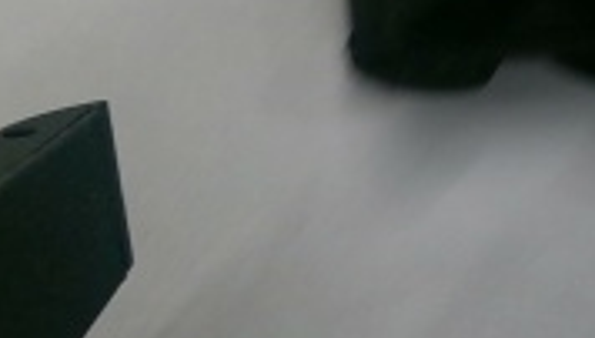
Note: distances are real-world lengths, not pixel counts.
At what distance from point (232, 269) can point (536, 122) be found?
0.060 meters

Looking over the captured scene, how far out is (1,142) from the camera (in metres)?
0.070

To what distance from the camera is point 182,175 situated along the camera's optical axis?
0.132 m

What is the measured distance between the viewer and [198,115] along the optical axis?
0.448 feet

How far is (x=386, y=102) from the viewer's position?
13.4 centimetres

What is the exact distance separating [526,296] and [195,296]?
54mm

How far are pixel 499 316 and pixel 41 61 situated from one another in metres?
0.096

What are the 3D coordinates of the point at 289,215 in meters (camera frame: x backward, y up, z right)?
(-0.126, -0.008, -0.001)

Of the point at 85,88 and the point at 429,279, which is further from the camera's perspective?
the point at 85,88

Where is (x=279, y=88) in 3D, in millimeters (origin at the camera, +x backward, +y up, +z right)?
(-137, 15, -3)

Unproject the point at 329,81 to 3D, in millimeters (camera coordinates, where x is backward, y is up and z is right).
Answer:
(-137, 16, 6)

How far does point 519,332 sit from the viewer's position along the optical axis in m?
0.114

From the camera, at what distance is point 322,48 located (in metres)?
0.140

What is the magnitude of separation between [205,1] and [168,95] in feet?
0.071

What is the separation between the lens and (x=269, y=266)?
0.404 ft

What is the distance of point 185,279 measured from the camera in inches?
4.87

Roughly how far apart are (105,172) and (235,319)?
0.052 meters

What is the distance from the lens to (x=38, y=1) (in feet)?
0.493
